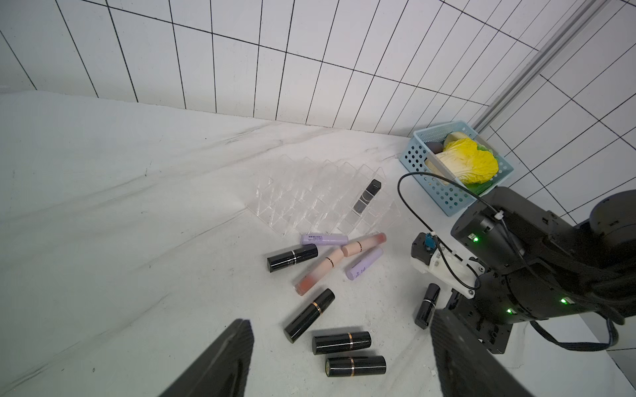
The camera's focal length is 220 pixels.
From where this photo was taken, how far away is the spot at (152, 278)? 27.0cm.
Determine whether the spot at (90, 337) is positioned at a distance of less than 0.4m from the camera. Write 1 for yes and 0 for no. 1
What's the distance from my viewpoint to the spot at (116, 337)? 23.2cm.
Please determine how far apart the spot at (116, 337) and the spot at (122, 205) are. 15.7cm.
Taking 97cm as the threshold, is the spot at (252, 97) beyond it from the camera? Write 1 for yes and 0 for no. 0
